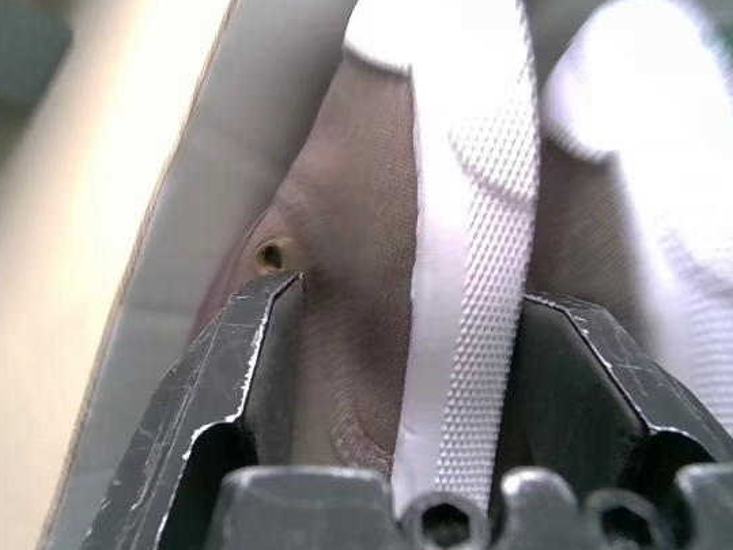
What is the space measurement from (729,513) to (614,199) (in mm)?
51

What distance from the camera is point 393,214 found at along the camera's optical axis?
0.325 ft

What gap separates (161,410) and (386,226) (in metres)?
0.052

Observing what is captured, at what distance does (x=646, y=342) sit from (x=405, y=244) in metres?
0.043

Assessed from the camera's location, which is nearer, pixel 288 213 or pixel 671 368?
pixel 671 368

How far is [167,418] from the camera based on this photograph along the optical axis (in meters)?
0.064

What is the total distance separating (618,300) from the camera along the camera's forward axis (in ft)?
0.297

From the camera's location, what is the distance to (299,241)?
116 mm

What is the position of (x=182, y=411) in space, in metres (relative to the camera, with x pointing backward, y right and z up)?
(-0.063, -0.022, -0.016)

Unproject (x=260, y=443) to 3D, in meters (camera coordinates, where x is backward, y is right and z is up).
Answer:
(-0.065, -0.013, -0.021)

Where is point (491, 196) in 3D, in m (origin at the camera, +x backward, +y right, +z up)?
(-0.085, 0.020, 0.012)

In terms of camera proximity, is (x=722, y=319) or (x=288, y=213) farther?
(x=288, y=213)

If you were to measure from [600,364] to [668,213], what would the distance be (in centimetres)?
2.9

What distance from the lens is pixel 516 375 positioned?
0.094 metres

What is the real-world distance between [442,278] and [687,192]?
1.61 inches

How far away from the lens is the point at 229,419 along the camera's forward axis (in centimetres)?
6.1

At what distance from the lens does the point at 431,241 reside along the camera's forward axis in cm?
8.6

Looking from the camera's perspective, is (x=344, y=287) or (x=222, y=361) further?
(x=344, y=287)

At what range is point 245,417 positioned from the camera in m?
0.062

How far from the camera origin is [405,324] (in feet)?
0.312

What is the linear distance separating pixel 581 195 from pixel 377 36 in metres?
0.050
